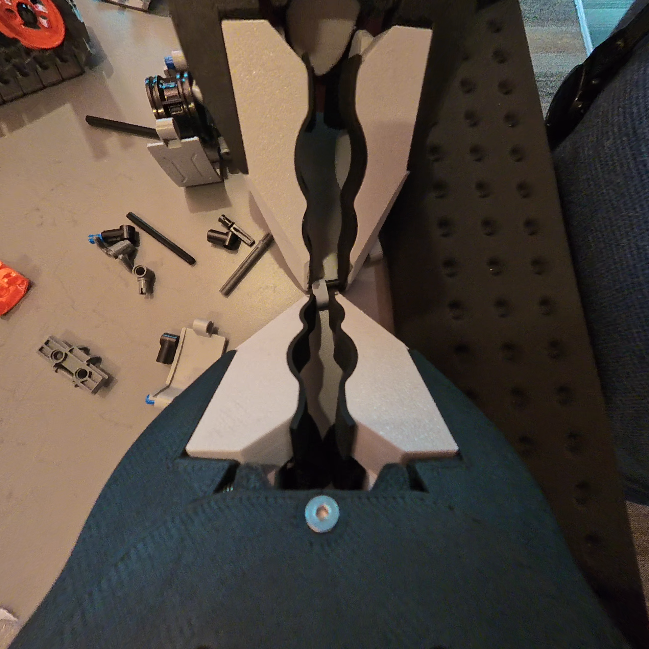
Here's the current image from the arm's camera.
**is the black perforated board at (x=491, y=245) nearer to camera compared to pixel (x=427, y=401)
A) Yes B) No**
B) No

